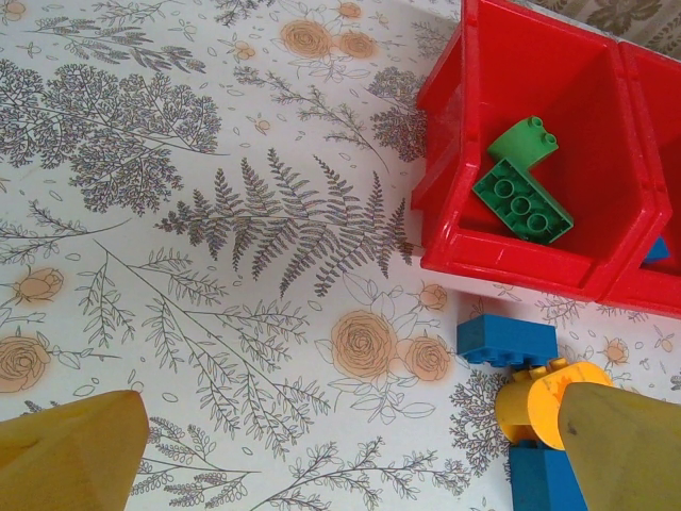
To line up with the bright red three-part plastic tray at column 514, row 63, the gripper should sidestep right.
Decreasing the gripper's distance from the blue brick at column 663, row 250 requires a lateral move to the right.
the location of the blue lego at column 502, row 341 relative to the blue brick at column 663, row 250, in camera left/right, up/down, forward/back: 13.3 cm to the left, 5.2 cm down and 5.4 cm back
Vertical direction in the photo, the bright red three-part plastic tray at column 514, row 63 to the blue lego at column 502, row 341: down.
